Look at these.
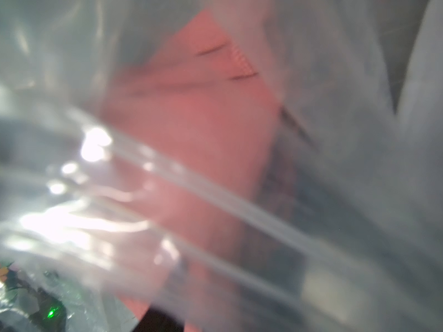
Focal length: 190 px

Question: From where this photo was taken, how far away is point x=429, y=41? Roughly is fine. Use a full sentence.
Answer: The estimated depth of point x=429, y=41 from the camera is 90 millimeters.

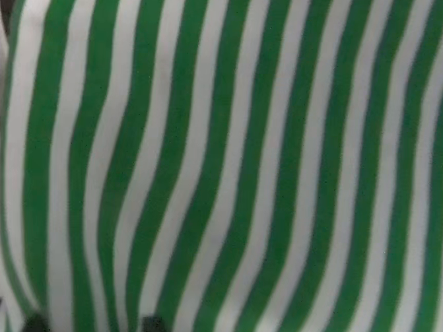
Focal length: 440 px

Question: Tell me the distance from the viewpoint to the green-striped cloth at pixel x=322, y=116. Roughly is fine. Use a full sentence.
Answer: By my estimate, the green-striped cloth at pixel x=322, y=116 is 146 millimeters from the camera.

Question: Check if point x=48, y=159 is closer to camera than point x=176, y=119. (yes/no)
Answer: yes

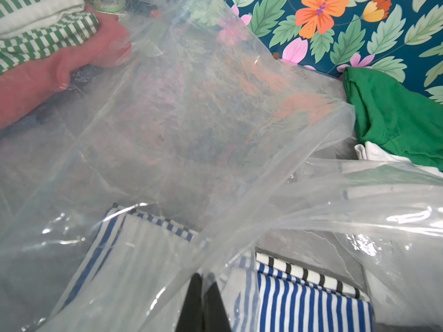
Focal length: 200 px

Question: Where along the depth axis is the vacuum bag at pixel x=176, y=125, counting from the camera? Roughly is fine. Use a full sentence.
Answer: Looking through the camera, the vacuum bag at pixel x=176, y=125 is about 252 millimeters away.

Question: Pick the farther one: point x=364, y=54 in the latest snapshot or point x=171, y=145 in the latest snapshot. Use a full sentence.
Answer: Looking at point x=364, y=54 in the latest snapshot and point x=171, y=145 in the latest snapshot, the one further back is point x=364, y=54 in the latest snapshot.

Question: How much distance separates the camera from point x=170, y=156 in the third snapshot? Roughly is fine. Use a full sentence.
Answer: Along the camera's viewing axis, point x=170, y=156 in the third snapshot is 231 millimeters out.

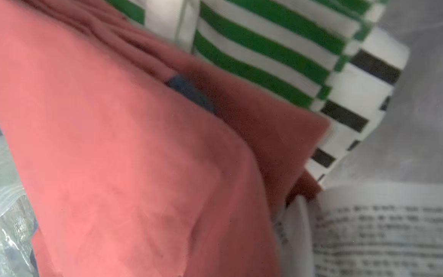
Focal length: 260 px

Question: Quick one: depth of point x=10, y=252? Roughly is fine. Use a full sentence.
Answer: Along the camera's viewing axis, point x=10, y=252 is 307 millimeters out.

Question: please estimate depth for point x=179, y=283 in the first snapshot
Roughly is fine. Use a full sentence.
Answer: Looking through the camera, point x=179, y=283 in the first snapshot is about 87 millimeters away.

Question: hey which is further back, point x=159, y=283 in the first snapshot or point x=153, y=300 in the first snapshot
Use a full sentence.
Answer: Of point x=159, y=283 in the first snapshot and point x=153, y=300 in the first snapshot, the one sitting further away is point x=159, y=283 in the first snapshot.

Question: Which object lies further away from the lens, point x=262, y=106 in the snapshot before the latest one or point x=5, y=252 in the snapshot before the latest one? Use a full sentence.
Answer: For point x=262, y=106 in the snapshot before the latest one versus point x=5, y=252 in the snapshot before the latest one, the deeper object is point x=262, y=106 in the snapshot before the latest one.

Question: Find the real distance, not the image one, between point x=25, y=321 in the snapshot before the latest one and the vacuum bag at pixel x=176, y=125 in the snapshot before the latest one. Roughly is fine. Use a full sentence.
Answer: Between point x=25, y=321 in the snapshot before the latest one and the vacuum bag at pixel x=176, y=125 in the snapshot before the latest one, the distance is 211 millimeters.

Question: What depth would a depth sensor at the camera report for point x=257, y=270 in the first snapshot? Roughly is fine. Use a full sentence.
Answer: From the lens, point x=257, y=270 in the first snapshot is about 146 millimeters away.

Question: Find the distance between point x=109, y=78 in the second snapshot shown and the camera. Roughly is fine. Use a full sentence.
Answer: Point x=109, y=78 in the second snapshot shown is at a depth of 116 millimeters.

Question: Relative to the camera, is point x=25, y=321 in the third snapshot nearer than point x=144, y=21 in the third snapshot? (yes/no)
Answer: yes

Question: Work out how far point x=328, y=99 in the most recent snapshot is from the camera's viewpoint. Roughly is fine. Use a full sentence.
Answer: The distance between the camera and point x=328, y=99 in the most recent snapshot comes out to 93 millimeters.

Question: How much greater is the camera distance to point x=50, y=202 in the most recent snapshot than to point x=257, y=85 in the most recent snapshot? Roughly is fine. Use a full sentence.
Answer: Point x=50, y=202 in the most recent snapshot is farther from the camera than point x=257, y=85 in the most recent snapshot by 44 millimeters.

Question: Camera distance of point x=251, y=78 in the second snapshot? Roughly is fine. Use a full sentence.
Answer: Measured from the camera, point x=251, y=78 in the second snapshot is 135 millimeters away.

